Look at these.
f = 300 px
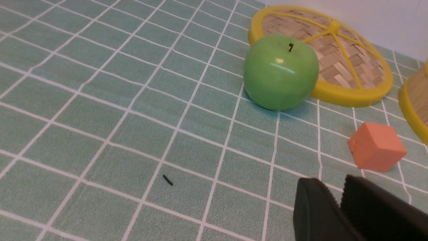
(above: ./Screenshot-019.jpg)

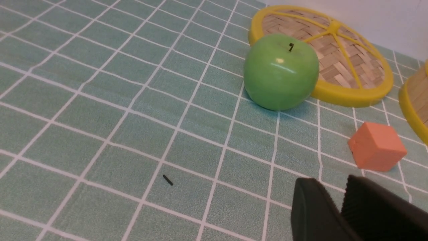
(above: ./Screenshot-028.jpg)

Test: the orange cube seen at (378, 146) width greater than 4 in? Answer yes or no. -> No.
